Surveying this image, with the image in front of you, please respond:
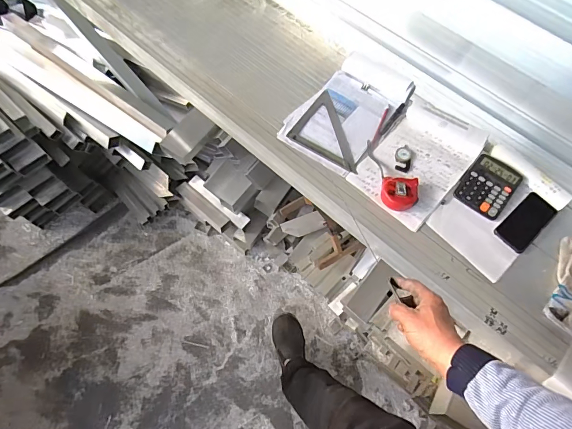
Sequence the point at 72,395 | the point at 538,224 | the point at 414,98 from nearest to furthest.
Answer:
1. the point at 538,224
2. the point at 414,98
3. the point at 72,395

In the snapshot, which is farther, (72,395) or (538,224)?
(72,395)

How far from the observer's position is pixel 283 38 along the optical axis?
1.19 metres

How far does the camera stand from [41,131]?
138.0cm

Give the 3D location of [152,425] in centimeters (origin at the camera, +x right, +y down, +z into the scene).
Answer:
(-42.0, 67.0, 122.6)

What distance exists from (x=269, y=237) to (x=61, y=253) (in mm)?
801

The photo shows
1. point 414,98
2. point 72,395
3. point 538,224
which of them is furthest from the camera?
point 72,395

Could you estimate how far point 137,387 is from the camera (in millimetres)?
1271

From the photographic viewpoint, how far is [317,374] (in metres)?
1.09

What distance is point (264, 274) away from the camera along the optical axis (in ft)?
4.77

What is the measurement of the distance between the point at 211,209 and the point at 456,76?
3.280 ft

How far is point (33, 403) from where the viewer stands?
1257mm

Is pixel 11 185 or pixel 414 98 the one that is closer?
pixel 414 98

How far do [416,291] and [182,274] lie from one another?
1090 mm

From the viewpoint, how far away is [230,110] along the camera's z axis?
1.05m

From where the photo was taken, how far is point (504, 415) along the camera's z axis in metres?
0.40

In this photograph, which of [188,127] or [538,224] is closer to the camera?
[538,224]

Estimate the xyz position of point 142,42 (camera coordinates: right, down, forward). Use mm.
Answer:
(-435, -523, 1180)

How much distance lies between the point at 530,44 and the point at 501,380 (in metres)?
1.63

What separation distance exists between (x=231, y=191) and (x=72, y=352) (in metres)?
0.77

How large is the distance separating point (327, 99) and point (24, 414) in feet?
4.42

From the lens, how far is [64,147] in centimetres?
143.9

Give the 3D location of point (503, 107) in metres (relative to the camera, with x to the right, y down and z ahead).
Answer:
(0.698, -0.343, 1.146)
